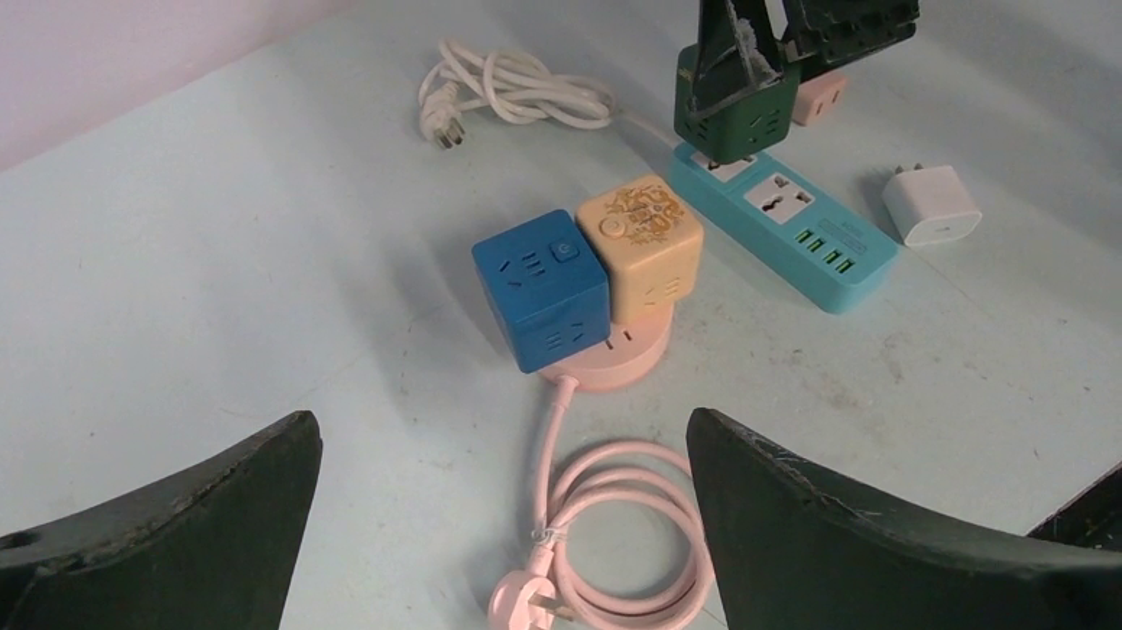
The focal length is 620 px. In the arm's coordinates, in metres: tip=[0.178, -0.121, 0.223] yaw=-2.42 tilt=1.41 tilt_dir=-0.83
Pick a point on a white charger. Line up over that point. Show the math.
White charger: pixel (933, 203)
Spot straight below the gripper: (563, 575)
Offset right in the picture ≈ 0.247 m
Offset up in the picture ≈ 0.217 m
Picture right, in the arm's axes = (cos(yaw), sin(yaw)) = (cos(-2.42), sin(-2.42)) = (-0.751, -0.661)
Picture up, in the arm's axes = (-sin(yaw), cos(yaw)) = (0.661, -0.751)
Move = offset right × picture right + offset up × picture up = 0.247 × (-0.751, -0.661) + 0.217 × (0.661, -0.751) = (-0.042, -0.326) m
New position = tip + move = (0.178, -0.121) + (-0.042, -0.326) = (0.136, -0.447) m
Distance to move = √((-0.042)² + (-0.326)²) = 0.329 m
Lined up already (within 0.02 m)? 0.329 ≥ 0.02, so no
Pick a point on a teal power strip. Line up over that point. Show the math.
Teal power strip: pixel (791, 218)
Spot straight below the gripper: (563, 575)
Offset right in the picture ≈ 0.157 m
Offset up in the picture ≈ 0.211 m
Picture right, in the arm's axes = (cos(yaw), sin(yaw)) = (cos(-2.42), sin(-2.42)) = (-0.751, -0.661)
Picture up, in the arm's axes = (-sin(yaw), cos(yaw)) = (0.661, -0.751)
Move = offset right × picture right + offset up × picture up = 0.157 × (-0.751, -0.661) + 0.211 × (0.661, -0.751) = (0.022, -0.262) m
New position = tip + move = (0.178, -0.121) + (0.022, -0.262) = (0.200, -0.383) m
Distance to move = √(0.022² + (-0.262)²) = 0.263 m
Lined up already (within 0.02 m)? 0.263 ≥ 0.02, so no
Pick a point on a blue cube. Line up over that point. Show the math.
Blue cube: pixel (542, 288)
Spot straight below the gripper: (563, 575)
Offset right in the picture ≈ 0.001 m
Offset up in the picture ≈ 0.131 m
Picture right, in the arm's axes = (cos(yaw), sin(yaw)) = (cos(-2.42), sin(-2.42)) = (-0.751, -0.661)
Picture up, in the arm's axes = (-sin(yaw), cos(yaw)) = (0.661, -0.751)
Move = offset right × picture right + offset up × picture up = 0.001 × (-0.751, -0.661) + 0.131 × (0.661, -0.751) = (0.086, -0.099) m
New position = tip + move = (0.178, -0.121) + (0.086, -0.099) = (0.264, -0.220) m
Distance to move = √(0.086² + (-0.099)²) = 0.131 m
Lined up already (within 0.02 m)? 0.131 ≥ 0.02, so no
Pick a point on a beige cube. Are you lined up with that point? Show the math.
Beige cube: pixel (641, 237)
Spot straight below the gripper: (563, 575)
Offset right in the picture ≈ 0.054 m
Offset up in the picture ≈ 0.159 m
Picture right, in the arm's axes = (cos(yaw), sin(yaw)) = (cos(-2.42), sin(-2.42)) = (-0.751, -0.661)
Picture up, in the arm's axes = (-sin(yaw), cos(yaw)) = (0.661, -0.751)
Move = offset right × picture right + offset up × picture up = 0.054 × (-0.751, -0.661) + 0.159 × (0.661, -0.751) = (0.065, -0.155) m
New position = tip + move = (0.178, -0.121) + (0.065, -0.155) = (0.243, -0.276) m
Distance to move = √(0.065² + (-0.155)²) = 0.168 m
Lined up (within 0.02 m)? 0.168 ≥ 0.02, so no
